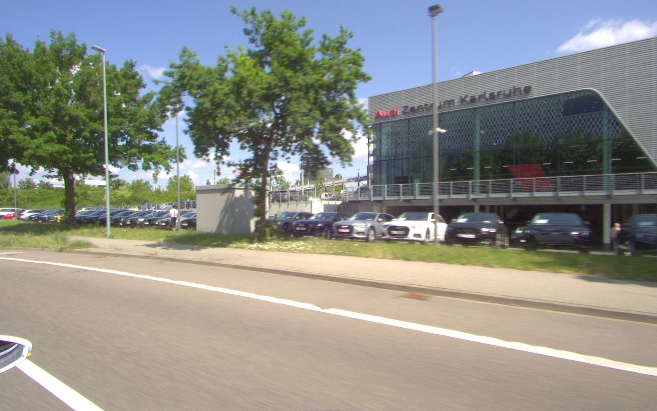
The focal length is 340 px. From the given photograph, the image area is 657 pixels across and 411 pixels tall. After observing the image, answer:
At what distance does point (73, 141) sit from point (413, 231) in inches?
909

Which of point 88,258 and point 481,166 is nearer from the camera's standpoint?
point 88,258

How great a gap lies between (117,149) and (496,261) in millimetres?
29428

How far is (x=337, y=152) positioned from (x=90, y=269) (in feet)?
29.1

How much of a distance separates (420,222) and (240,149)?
8.43 m

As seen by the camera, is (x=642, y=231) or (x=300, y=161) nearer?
(x=642, y=231)

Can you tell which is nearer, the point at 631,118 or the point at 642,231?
the point at 642,231

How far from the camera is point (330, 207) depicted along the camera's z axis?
3830cm

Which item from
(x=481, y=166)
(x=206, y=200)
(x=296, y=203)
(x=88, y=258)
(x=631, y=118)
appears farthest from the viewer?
(x=481, y=166)

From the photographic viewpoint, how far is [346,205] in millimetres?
39026

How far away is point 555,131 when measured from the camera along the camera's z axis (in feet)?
256

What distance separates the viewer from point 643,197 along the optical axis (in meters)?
21.2

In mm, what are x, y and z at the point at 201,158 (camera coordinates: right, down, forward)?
(-4703, -1878, 12404)

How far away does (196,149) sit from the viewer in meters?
12.8

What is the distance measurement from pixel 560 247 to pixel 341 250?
683 centimetres

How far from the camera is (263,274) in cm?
857

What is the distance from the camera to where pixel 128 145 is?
30.6m

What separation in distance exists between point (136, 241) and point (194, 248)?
526cm

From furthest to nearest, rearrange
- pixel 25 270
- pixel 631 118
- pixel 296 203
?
pixel 296 203
pixel 631 118
pixel 25 270

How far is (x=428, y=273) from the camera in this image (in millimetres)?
7710

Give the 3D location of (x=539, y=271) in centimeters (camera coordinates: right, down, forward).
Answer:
(477, 130, 762)

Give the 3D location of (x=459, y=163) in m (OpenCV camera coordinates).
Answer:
(16.84, -6.02, 43.23)

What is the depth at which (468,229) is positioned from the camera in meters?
11.9
